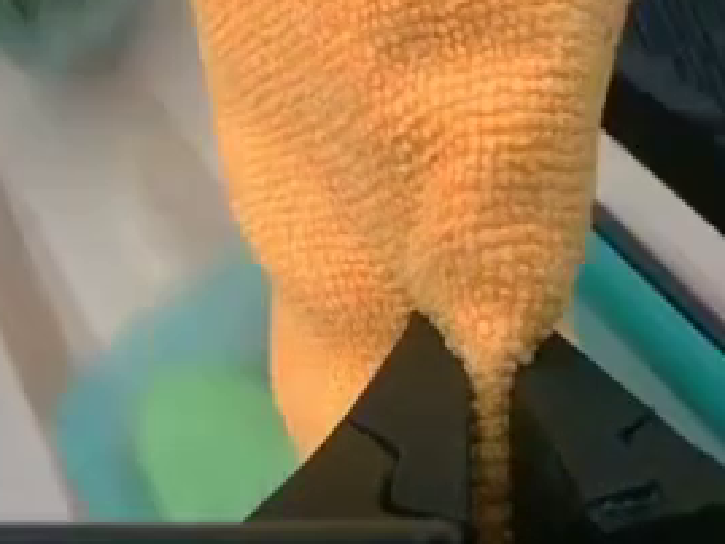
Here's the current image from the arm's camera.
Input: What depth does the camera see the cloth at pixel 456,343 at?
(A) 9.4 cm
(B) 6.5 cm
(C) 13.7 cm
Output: A
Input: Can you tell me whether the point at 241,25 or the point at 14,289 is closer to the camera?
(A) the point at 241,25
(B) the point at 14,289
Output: A
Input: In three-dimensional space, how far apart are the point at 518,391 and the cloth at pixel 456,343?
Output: 1.3 cm
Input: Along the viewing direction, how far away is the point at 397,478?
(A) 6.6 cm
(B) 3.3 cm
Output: A
